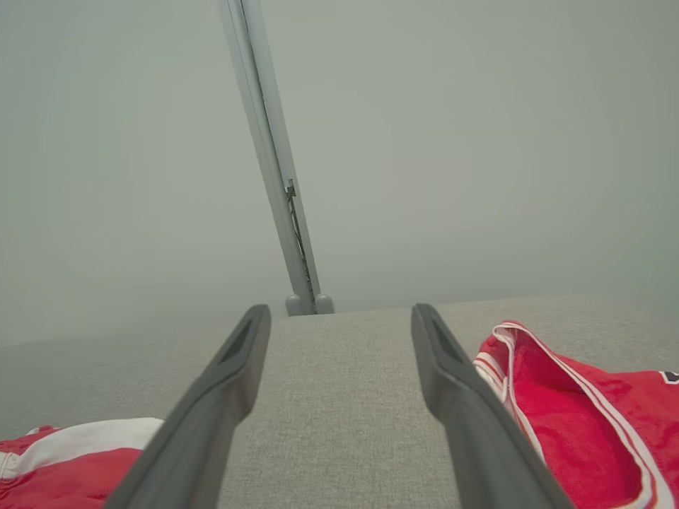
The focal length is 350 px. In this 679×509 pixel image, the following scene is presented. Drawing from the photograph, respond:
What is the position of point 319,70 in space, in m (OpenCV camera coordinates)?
(-0.037, -0.323, 0.633)

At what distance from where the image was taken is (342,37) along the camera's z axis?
0.610m

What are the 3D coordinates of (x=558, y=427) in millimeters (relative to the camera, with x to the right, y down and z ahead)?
(147, 116, 224)

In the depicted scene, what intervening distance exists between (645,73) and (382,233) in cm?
50.1

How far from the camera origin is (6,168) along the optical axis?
0.776 metres

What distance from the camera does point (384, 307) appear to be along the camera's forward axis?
0.792m

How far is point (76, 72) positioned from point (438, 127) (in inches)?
27.79

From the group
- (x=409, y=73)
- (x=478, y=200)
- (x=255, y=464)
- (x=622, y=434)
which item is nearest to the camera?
(x=622, y=434)

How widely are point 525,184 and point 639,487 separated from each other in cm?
57.3

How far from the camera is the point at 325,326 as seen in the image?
1.447ft

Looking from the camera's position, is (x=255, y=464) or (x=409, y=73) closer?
(x=255, y=464)

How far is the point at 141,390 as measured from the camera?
1.195 ft

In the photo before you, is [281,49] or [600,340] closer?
[600,340]

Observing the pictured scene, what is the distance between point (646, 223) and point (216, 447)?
0.842 m

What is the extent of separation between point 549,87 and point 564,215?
229 millimetres

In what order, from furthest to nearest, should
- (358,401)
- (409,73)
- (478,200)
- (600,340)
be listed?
(478,200) → (409,73) → (600,340) → (358,401)

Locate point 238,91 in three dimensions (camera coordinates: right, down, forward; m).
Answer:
(-0.192, -0.305, 0.671)

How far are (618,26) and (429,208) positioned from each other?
39.6 cm

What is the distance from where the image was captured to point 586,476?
0.645ft

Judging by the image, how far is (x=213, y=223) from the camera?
77.7cm

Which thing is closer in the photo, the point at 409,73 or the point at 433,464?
the point at 433,464

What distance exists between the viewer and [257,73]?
66.3cm

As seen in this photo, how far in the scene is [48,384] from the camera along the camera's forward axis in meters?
0.409
